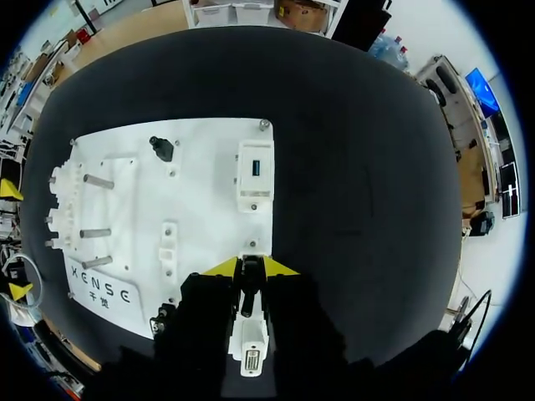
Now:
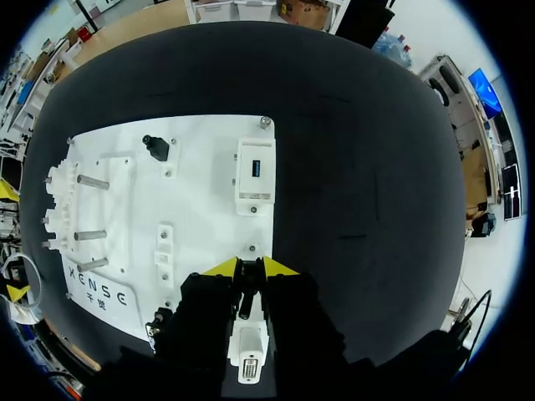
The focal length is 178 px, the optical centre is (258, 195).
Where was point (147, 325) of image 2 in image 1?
[151, 320]
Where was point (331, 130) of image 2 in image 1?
[327, 132]
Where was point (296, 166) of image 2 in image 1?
[293, 166]
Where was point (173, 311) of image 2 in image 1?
[175, 307]
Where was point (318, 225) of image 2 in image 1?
[315, 222]
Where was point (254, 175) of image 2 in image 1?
[254, 174]
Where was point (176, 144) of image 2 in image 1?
[180, 146]
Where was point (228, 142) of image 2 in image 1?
[230, 143]
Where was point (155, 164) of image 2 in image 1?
[160, 164]
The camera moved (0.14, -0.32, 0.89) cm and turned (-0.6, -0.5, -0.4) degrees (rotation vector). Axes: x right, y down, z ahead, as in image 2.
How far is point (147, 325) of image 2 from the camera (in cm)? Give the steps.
Same point in image 1: (151, 320)
Lens distortion: too large to triangulate
Depth ≈ 9.2 cm
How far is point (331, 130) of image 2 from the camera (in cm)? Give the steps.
Same point in image 1: (327, 132)
Lens distortion: too large to triangulate
Depth ≈ 16.5 cm
